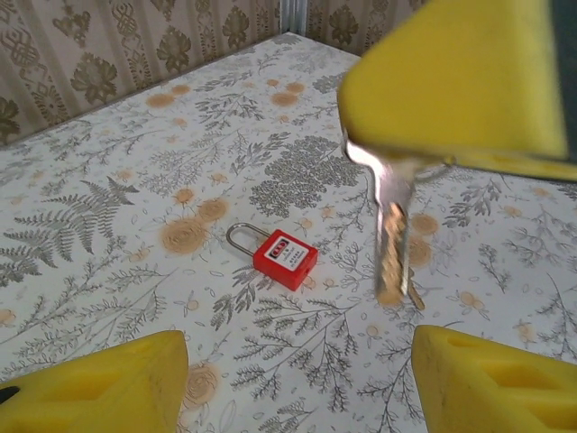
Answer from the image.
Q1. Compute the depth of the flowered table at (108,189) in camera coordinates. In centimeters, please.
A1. 38.2 cm

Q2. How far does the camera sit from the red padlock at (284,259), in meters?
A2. 0.303 m

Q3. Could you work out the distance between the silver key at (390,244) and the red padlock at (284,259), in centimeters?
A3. 22.4 cm

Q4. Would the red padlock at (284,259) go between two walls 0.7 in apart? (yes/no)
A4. no

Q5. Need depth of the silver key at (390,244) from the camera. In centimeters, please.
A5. 8.3 cm

